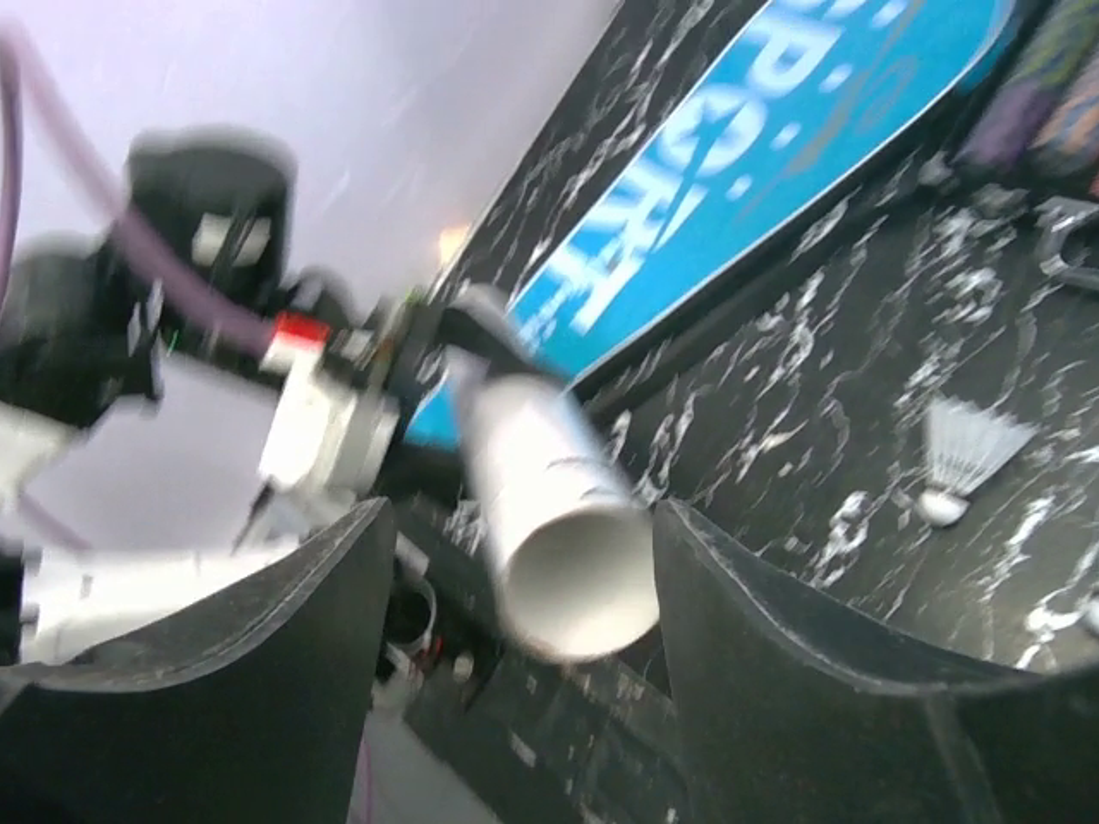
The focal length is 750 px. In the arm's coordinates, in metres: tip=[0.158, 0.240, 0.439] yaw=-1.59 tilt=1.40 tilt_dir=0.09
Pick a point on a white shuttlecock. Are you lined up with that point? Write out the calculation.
White shuttlecock: pixel (976, 436)
Where the gripper would land if it went straight down: (893, 725)
Gap right in the picture: about 0.091 m
Gap up in the picture: about 0.162 m
Picture right, in the arm's axes = (cos(yaw), sin(yaw)) = (cos(-1.59), sin(-1.59)) = (-0.019, -1.000)
Picture up, in the arm's axes = (-sin(yaw), cos(yaw)) = (1.000, -0.019)
Move = gap right * picture right + gap up * picture up = 0.091 * (-0.019, -1.000) + 0.162 * (1.000, -0.019) = (0.160, -0.094) m
Goal = tip + move = (0.158, 0.240) + (0.160, -0.094) = (0.318, 0.146) m
Distance to move = sqrt(0.160^2 + (-0.094)^2) = 0.186 m
Lined up (within 0.02 m)? 0.186 >= 0.02, so no
